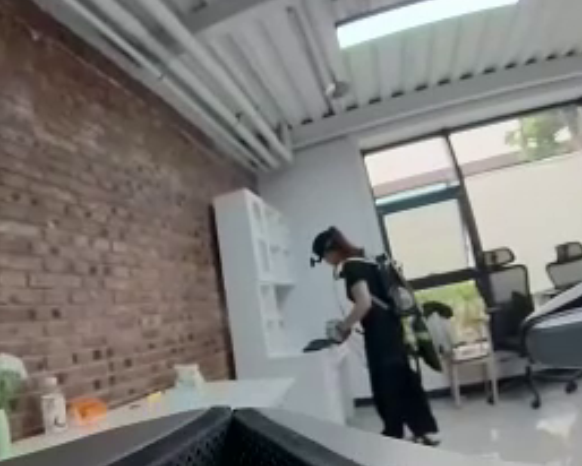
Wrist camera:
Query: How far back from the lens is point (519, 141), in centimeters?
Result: 344.1 centimeters
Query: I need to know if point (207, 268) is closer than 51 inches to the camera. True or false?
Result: False
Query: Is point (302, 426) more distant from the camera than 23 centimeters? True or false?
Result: False
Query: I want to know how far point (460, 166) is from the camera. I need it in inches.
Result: 139.9 inches
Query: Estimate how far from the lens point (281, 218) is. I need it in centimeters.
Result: 319.0 centimeters
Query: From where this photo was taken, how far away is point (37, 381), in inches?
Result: 34.5 inches
